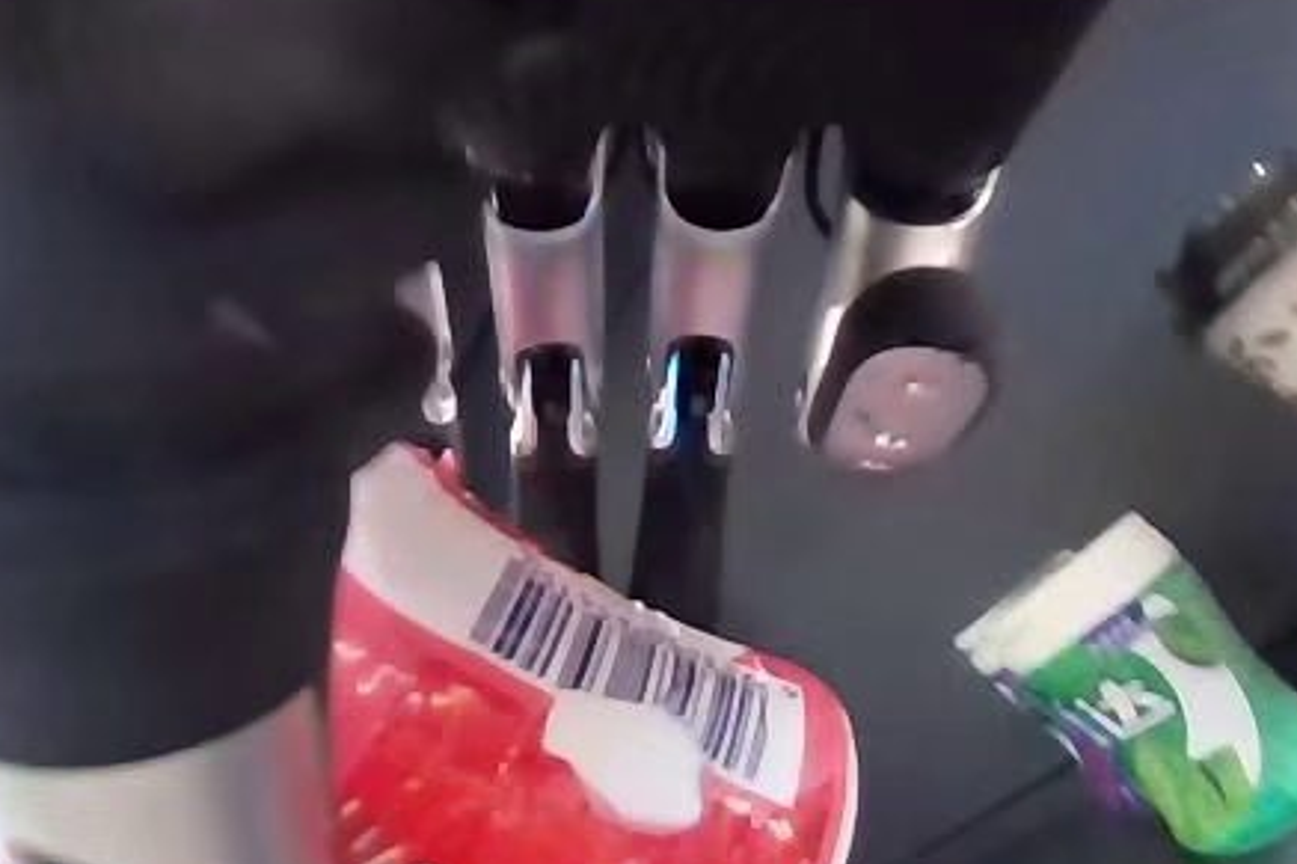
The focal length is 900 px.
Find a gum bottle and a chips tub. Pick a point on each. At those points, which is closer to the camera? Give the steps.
Gum bottle: pixel (1164, 687), depth ≈ 28.2 cm
Chips tub: pixel (586, 826), depth ≈ 10.5 cm
Comparison: 10.5 < 28.2
Answer: chips tub
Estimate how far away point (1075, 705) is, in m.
0.299
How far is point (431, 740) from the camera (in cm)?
10.3
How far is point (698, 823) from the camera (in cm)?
10.7
